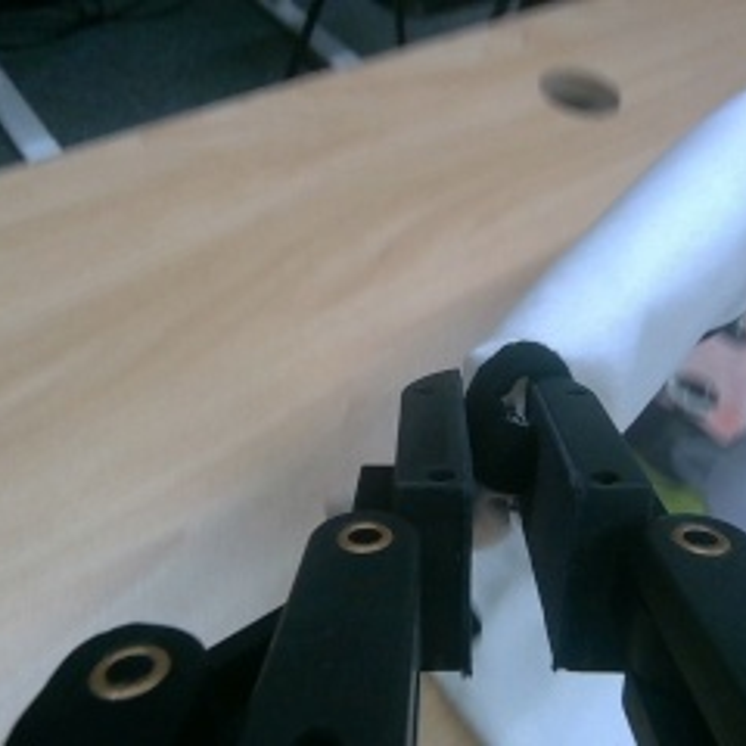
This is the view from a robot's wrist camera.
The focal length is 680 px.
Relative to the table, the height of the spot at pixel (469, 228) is 0.0 cm.
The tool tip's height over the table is 10.9 cm.
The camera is 20.0 cm above the table.
